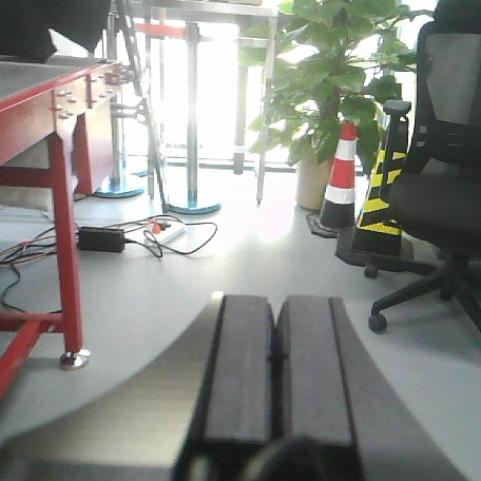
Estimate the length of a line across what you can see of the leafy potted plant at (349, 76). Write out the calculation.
True size ≈ 59.9 cm
Opposite edges: (276, 59), (400, 88)
Size in the image = sqrt((400 - 276)^2 + (88 - 59)^2) = 127 px
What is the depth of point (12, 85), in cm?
110.5
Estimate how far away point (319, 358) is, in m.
0.092
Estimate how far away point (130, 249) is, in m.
2.107
